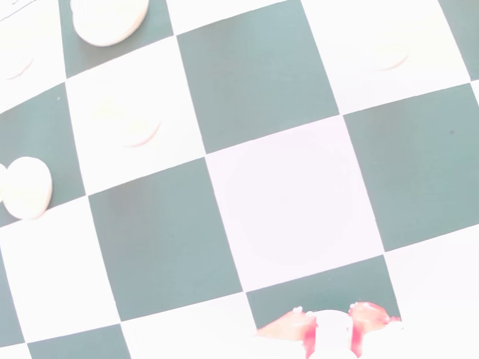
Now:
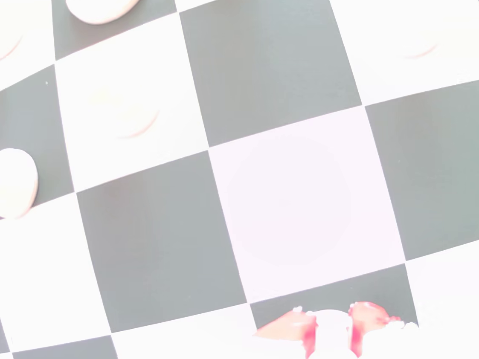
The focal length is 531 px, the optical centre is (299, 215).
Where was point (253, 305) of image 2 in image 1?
[248, 294]
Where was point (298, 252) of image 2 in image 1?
[286, 245]
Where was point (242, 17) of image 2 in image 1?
[234, 38]
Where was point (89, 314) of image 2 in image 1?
[98, 305]
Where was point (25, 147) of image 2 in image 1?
[40, 156]
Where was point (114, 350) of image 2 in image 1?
[123, 339]
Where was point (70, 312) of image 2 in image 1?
[81, 304]
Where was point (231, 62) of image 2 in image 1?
[225, 78]
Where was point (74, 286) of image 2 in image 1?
[85, 280]
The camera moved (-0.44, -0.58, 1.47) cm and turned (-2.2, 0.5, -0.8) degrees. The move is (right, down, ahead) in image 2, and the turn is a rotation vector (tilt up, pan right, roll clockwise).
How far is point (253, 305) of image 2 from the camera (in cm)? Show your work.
Same point in image 1: (248, 294)
Lens distortion: small
With the camera's turn undone = (248, 294) rotated by (2.2, -0.5, 0.8) degrees = (243, 273)
Parallax in y = 273 − 305 = -32 px
Pixels from centre = 273 − 215 = 58 px
Depth = (focal length × move down − pixels from centre × move ahead) / parallax = (531 × (-0.58) − 58 × 1.47) / (-32) = (-307.98 − 85.26) / (-32) = -393.24 / (-32) = 12.3 cm
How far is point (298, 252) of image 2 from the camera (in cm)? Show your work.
Same point in image 1: (286, 245)
Lens distortion: small
With the camera's turn undone = (286, 245) rotated by (2.2, -0.5, 0.8) degrees = (281, 224)
Parallax in y = 224 − 252 = -28 px
Pixels from centre = 224 − 215 = 9 px
Depth = (focal length × move down − pixels from centre × move ahead) / parallax = (531 × (-0.58) − 9 × 1.47) / (-28) = (-307.98 − 13.23) / (-28) = -321.21 / (-28) = 11.5 cm
